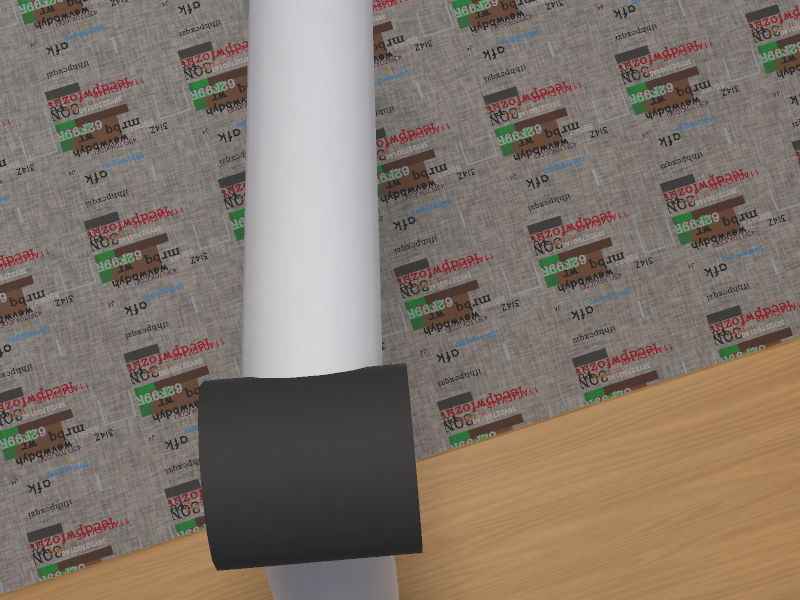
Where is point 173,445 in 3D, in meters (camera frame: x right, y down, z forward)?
(-0.262, 0.168, 2.154)

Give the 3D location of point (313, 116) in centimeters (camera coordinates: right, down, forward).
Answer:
(-3.9, -8.4, 84.8)

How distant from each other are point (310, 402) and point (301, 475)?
0.101ft

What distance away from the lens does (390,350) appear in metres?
2.17

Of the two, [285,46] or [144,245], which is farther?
[144,245]

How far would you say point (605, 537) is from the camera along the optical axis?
1.26 meters

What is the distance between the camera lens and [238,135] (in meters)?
2.21

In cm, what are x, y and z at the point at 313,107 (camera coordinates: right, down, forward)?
(-4.0, -8.8, 85.1)

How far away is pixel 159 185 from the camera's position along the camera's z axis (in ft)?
7.22

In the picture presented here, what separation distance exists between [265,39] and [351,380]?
201mm

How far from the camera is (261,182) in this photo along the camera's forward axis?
838 mm

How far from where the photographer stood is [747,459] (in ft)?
4.18

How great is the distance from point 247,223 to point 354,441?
0.457ft

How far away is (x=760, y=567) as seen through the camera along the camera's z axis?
126.2cm

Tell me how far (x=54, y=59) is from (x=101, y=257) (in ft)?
0.81

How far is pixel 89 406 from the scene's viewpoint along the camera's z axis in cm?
216.1

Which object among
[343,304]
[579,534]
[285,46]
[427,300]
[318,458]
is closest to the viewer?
[318,458]

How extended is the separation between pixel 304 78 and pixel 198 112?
1.37 metres

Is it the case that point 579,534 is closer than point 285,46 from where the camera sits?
No

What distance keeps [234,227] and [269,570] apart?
137.4cm

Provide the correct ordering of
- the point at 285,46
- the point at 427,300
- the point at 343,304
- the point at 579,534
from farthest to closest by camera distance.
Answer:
1. the point at 427,300
2. the point at 579,534
3. the point at 285,46
4. the point at 343,304

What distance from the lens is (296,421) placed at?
0.75 meters

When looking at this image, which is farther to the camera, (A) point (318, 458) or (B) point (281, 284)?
(B) point (281, 284)
